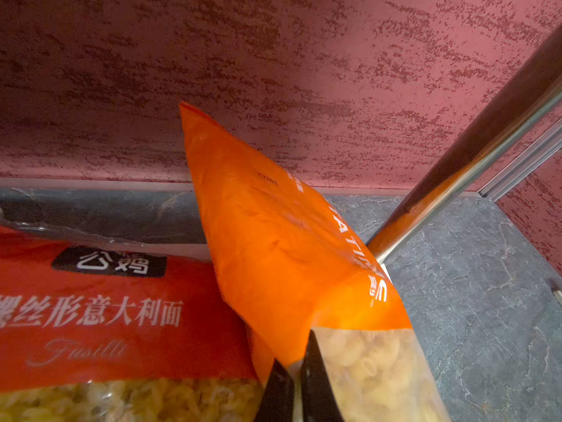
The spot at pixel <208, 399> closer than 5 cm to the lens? No.
